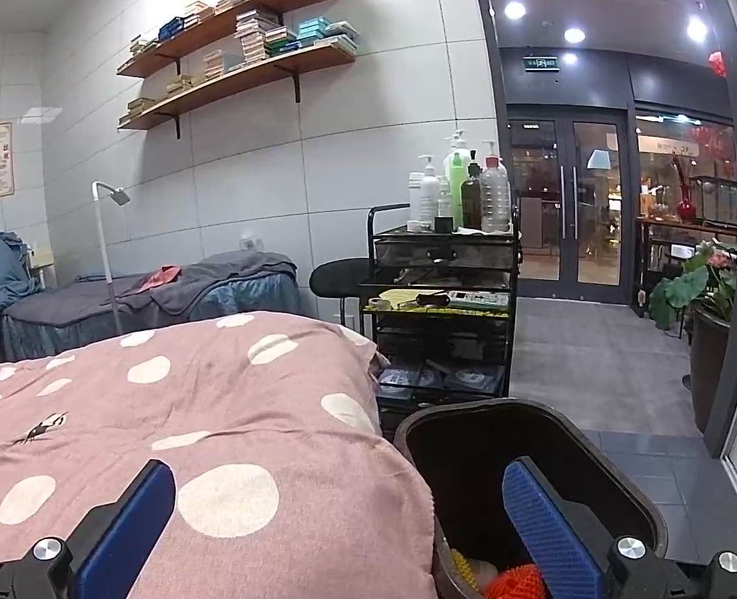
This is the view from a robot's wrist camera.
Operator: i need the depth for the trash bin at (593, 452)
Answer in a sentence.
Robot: It's 0.366 m away.
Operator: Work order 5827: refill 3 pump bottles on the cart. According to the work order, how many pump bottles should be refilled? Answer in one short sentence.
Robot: The work order says to refill 3 pump bottles.
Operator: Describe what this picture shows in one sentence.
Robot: A gripper's two blue-padded fingers reach over a pink bed cover with pale dots and a dark bin, in a tiled room with a black cart of bottles, another bed, wall shelves and a glass door.
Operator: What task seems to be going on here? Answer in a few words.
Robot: Possibly tidying a massage room
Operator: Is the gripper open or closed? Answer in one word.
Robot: Open
